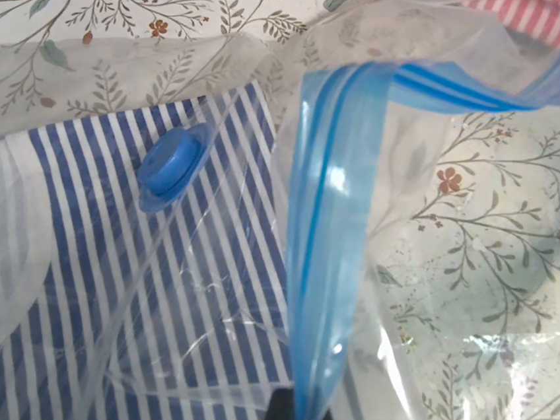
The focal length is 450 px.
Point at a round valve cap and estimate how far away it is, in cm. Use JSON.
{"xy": [173, 168], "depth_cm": 24.8}
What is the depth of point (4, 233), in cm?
24.6
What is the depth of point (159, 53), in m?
0.300
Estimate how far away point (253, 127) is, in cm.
27.5
